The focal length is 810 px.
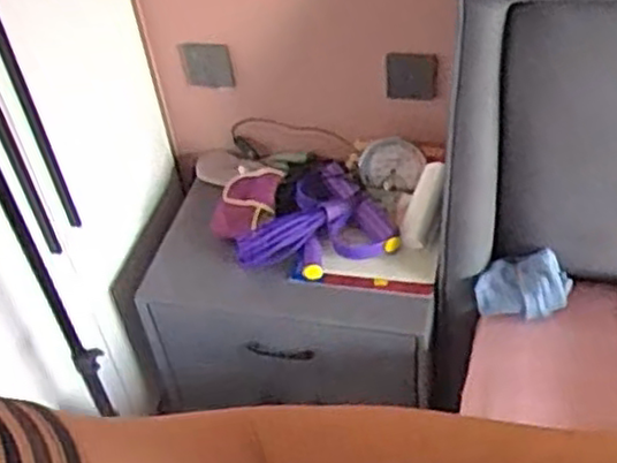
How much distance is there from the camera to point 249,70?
166.6 centimetres

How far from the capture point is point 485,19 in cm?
123.0

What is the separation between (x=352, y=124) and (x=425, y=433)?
4.229ft

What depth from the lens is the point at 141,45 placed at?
5.348 feet

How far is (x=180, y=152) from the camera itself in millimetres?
1780

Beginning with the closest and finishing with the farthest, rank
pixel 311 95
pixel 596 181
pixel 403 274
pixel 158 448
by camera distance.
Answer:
pixel 158 448 → pixel 596 181 → pixel 403 274 → pixel 311 95

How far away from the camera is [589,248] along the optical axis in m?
1.292

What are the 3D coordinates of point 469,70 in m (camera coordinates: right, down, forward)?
(0.256, -0.256, 1.290)

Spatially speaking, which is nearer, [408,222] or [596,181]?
[596,181]

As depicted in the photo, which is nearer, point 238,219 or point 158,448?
point 158,448

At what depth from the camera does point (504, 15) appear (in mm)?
1217

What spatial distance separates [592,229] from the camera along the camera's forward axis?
1.279 m

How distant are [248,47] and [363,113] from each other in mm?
270

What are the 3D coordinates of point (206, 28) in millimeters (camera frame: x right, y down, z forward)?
(-204, -407, 1625)

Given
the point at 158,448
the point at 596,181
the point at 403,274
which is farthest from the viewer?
the point at 403,274

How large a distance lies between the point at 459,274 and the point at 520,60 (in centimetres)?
37.1

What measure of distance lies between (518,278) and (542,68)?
334mm

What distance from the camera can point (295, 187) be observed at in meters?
1.581

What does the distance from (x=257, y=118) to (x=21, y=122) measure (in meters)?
0.627

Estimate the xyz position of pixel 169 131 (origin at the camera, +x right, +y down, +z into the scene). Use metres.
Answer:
(-0.299, -0.215, 1.751)

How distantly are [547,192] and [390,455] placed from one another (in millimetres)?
1007

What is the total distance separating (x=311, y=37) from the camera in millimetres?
1553

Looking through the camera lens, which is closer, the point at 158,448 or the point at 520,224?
the point at 158,448
